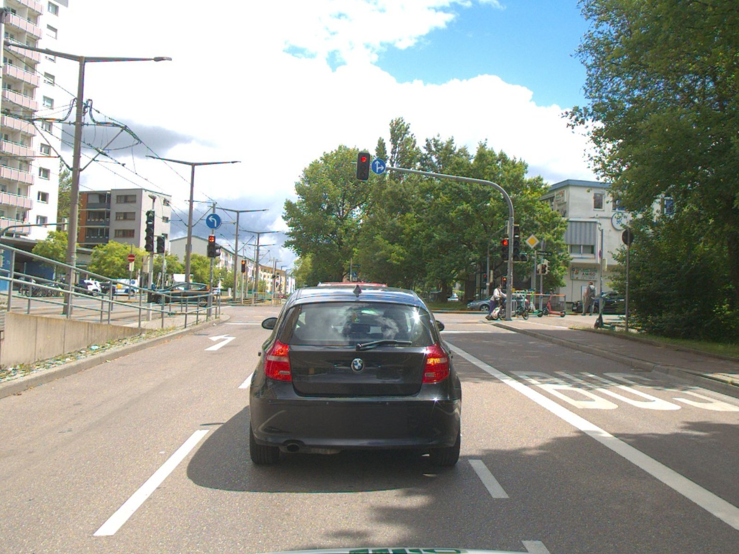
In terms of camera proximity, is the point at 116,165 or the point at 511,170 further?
the point at 511,170

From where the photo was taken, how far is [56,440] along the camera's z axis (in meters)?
7.03

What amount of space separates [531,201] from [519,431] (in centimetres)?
5143

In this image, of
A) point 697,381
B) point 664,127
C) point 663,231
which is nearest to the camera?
point 697,381

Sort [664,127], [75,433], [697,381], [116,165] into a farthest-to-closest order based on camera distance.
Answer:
[116,165] → [664,127] → [697,381] → [75,433]

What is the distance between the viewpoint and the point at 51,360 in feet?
39.3

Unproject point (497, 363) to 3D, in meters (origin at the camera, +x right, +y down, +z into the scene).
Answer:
(2.45, 1.57, 14.32)

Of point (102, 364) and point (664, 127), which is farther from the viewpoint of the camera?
point (664, 127)

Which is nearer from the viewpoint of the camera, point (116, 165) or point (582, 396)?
point (582, 396)

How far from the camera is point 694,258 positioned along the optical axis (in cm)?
2219

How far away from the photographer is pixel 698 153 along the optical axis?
1433 centimetres

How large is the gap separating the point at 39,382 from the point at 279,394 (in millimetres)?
6021

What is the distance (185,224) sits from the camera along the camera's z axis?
5279 cm

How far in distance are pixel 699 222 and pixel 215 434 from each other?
16864 millimetres

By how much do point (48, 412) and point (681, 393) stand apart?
27.3 feet

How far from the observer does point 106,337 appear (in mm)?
14931

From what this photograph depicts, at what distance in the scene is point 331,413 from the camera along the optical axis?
17.9 ft

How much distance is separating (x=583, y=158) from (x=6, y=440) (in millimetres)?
19158

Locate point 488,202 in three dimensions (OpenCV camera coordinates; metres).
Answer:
(10.25, -6.12, 64.38)

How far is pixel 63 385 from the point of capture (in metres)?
10.4

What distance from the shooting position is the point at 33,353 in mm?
11406

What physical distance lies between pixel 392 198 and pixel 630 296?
165 feet

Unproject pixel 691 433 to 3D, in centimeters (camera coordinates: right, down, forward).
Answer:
(333, 154, 771)
